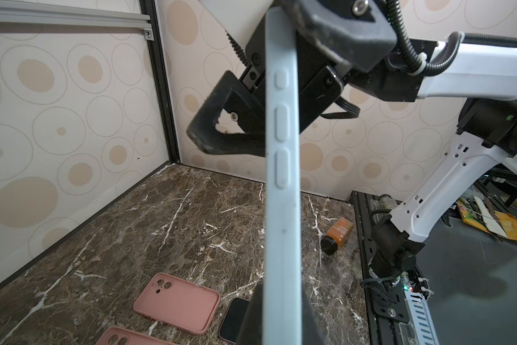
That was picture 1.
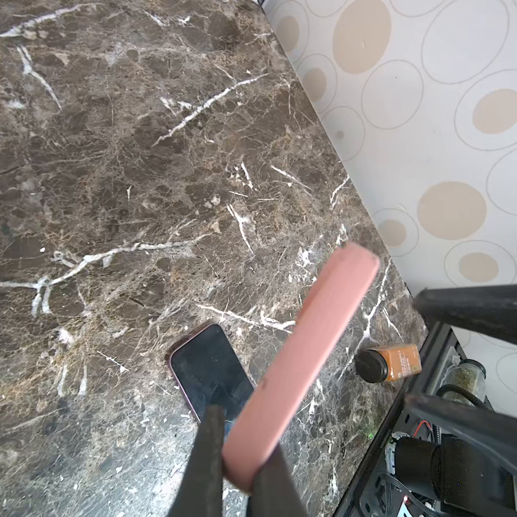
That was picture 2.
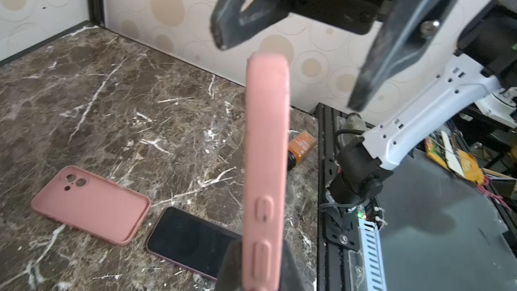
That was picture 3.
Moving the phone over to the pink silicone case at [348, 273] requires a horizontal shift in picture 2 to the right.
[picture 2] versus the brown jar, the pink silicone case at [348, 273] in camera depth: closer
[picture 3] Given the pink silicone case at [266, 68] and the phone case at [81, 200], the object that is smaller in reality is the pink silicone case.
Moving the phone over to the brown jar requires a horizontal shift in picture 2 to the right.
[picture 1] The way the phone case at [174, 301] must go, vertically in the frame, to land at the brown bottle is up.
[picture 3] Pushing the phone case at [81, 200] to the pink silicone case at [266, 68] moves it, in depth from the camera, closer
